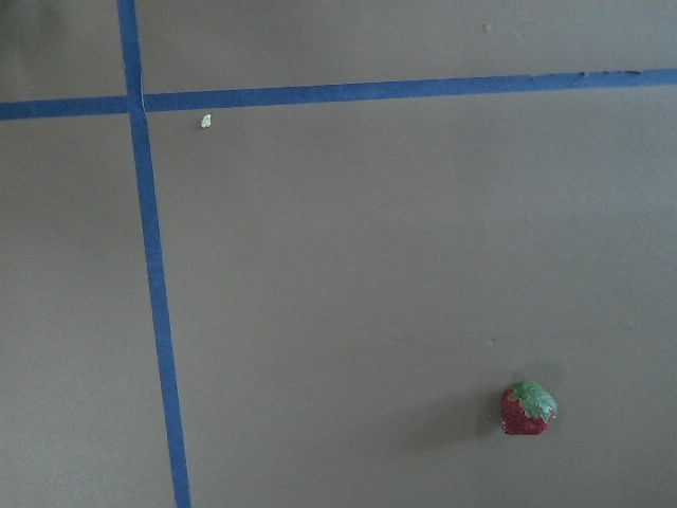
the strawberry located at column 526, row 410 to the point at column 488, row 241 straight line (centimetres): 10.4
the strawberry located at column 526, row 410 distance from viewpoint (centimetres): 29.6
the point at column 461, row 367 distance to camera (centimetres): 31.7
